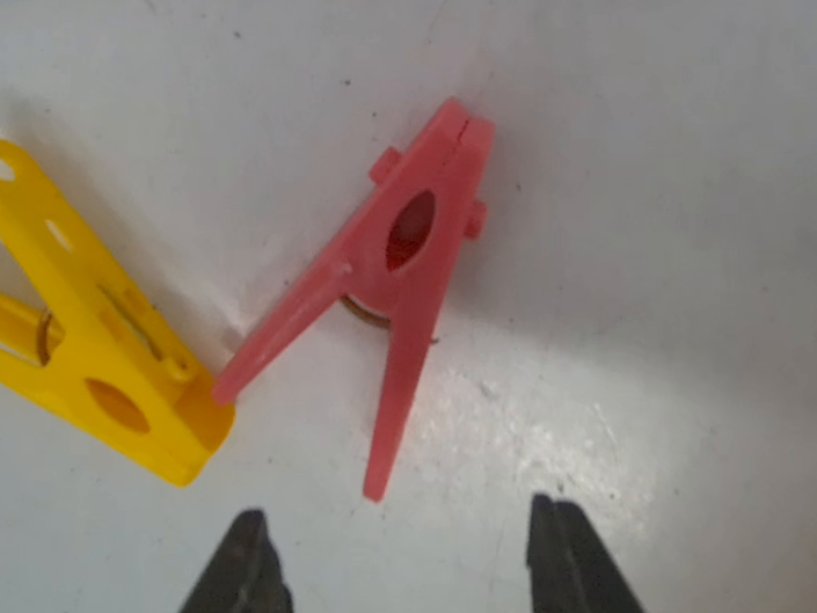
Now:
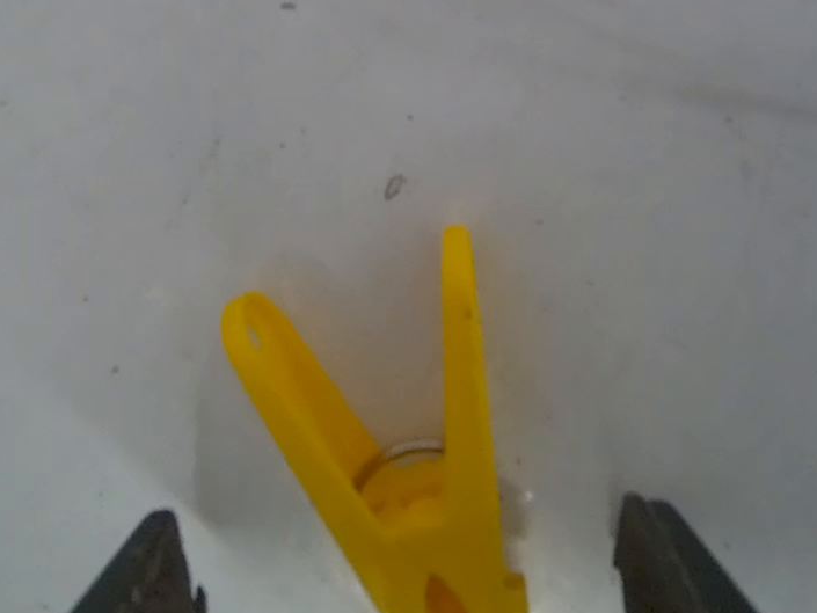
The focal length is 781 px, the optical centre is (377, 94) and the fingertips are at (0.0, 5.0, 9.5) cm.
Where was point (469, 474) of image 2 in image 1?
[57, 305]
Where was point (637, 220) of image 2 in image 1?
[104, 75]
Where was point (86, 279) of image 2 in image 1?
out of view
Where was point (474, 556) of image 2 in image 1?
[98, 351]
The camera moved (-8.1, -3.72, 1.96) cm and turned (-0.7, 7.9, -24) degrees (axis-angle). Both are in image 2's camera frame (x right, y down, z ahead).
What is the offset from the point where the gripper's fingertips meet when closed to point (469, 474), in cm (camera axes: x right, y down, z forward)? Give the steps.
Match in image 1: (57, 305)
Lens distortion: small
Corrected for the turn = (57, 305) rotated by (0.7, -7.9, 24) degrees = (-136, 128)
Disparity in x = -136 − 469 = -605 px
Pixels from centre = -136 − 377 = -513 px
Depth = (focal length × move right − pixels from centre × move ahead) ÷ disparity = (781 × (-8.1) − (-513) × 1.96) ÷ (-605) = (-6326.1 − (-1005.48)) ÷ (-605) = -5320.62 ÷ (-605) = 8.8 cm
Right of the camera ≈ 1.0 cm
Down from the camera ≈ 4.0 cm
Offset = (right, down, depth) − fingertips = (1.0, 4.0, 8.8) − (0.0, 5.0, 9.5) = (1.0, -1.0, -0.7) cm
Between the fingers? maybe
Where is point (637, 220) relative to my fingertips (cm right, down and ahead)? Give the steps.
Match in image 1: (104, 75)
Lens distortion: small
Corrected for the turn = (104, 75) rotated by (0.7, -7.9, 24) degrees = (15, -75)
Disparity in x = 15 − 637 = -622 px
Pixels from centre = 15 − 377 = -362 px
Depth = (focal length × move right − pixels from centre × move ahead) ÷ disparity = (781 × (-8.1) − (-362) × 1.96) ÷ (-622) = (-6326.1 − (-709.52)) ÷ (-622) = -5616.58 ÷ (-622) = 9.0 cm
Right of the camera = (x − centre x) × depth ÷ focal length = (637 − 377) × 9.0 ÷ 781 = 3.0 cm
Down from the camera = (y − centre y) × depth ÷ focal length = (220 − 94) × 9.0 ÷ 781 = 1.5 cm
Offset = (right, down, depth) − fingertips = (3.0, 1.5, 9.0) − (0.0, 5.0, 9.5) = (3.0, -3.5, -0.5) cm
Between the fingers? no
